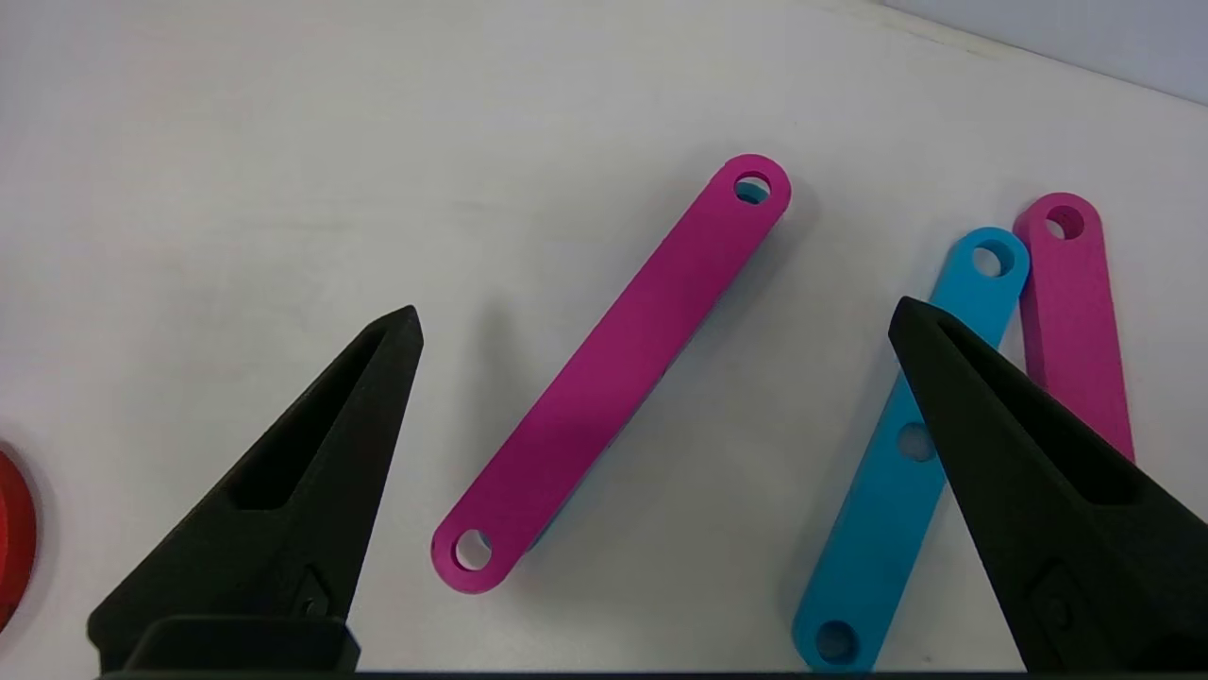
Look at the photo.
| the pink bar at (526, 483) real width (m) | 0.020 |
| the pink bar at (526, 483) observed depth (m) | 0.146 |
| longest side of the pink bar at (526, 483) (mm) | 132 |
